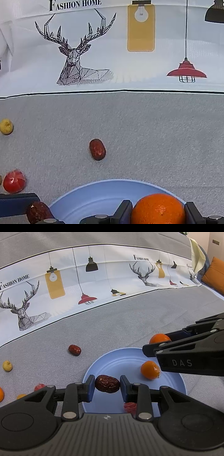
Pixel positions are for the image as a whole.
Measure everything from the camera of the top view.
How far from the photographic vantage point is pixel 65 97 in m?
0.464

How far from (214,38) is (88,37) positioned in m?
0.288

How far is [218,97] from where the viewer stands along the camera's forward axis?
15.79 inches

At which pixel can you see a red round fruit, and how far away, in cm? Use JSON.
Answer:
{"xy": [13, 181], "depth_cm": 29.1}

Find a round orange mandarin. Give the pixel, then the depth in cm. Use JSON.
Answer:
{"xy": [157, 220], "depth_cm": 11.2}

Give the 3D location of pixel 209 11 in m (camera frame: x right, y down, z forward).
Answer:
(0.199, -0.233, 0.450)

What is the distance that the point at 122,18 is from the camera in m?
0.508

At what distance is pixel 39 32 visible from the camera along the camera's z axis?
53.6cm

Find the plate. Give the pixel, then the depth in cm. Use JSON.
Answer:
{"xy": [86, 195], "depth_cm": 26.2}

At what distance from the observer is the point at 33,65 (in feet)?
1.846

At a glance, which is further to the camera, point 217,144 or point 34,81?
point 34,81

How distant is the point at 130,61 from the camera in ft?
1.676

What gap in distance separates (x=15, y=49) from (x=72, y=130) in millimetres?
317

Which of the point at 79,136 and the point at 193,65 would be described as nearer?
the point at 79,136

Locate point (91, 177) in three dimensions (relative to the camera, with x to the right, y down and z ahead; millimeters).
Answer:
(-29, 87, 307)

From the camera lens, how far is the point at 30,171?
32.7cm

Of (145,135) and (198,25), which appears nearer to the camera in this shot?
(145,135)

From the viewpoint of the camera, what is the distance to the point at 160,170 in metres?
0.295

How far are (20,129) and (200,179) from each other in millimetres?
317

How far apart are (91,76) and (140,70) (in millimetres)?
106
